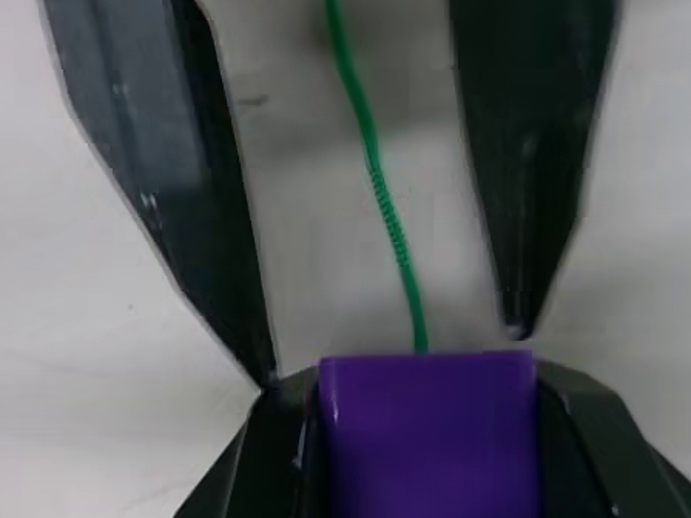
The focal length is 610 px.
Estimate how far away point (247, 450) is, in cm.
6.9
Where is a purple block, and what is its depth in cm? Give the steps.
Location: (432, 433)
Endpoints: (330, 470), (537, 462)
Apparent size = sqrt((537 - 330)^2 + (470 - 462)^2) = 207 px
Actual size ≈ 2.6 cm
Distance from the camera = focal length * actual size / apparent size = 610 * 2.6 / 207 = 7.7 cm
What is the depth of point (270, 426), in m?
0.073
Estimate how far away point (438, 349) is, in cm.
10.3
